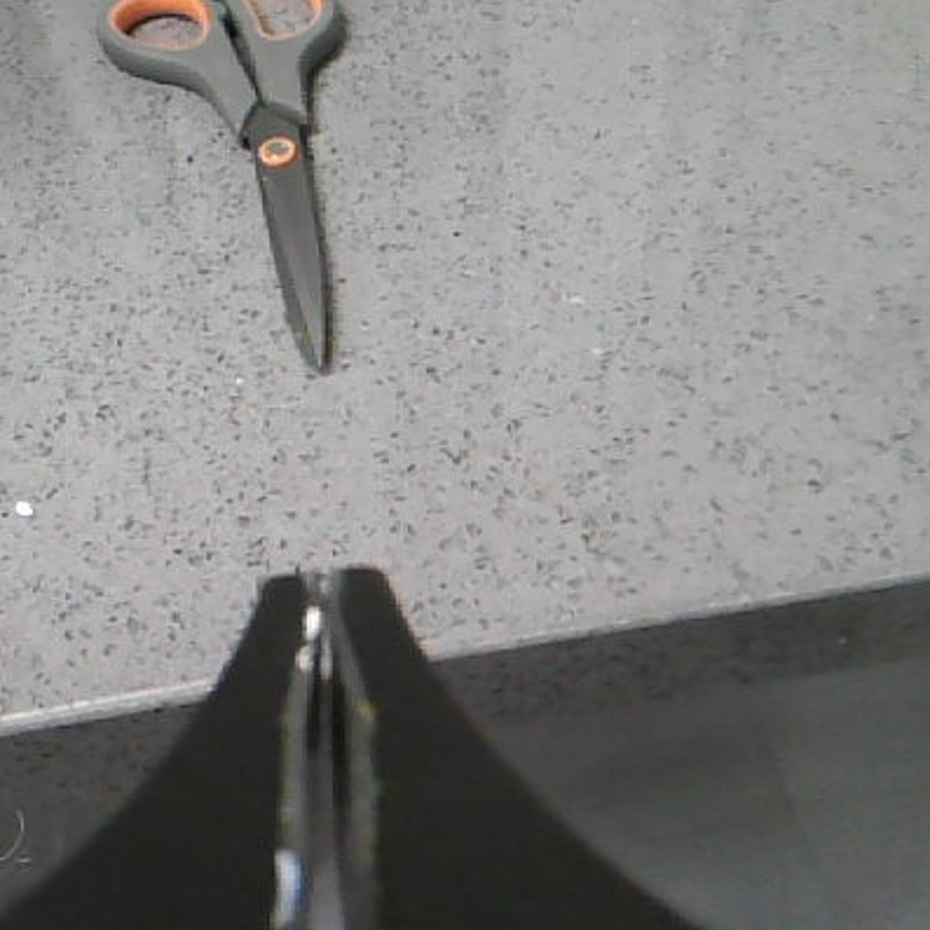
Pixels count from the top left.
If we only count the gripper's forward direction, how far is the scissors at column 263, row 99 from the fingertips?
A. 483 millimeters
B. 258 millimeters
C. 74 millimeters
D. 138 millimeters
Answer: B.
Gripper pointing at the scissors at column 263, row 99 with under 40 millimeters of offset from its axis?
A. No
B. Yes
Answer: B.
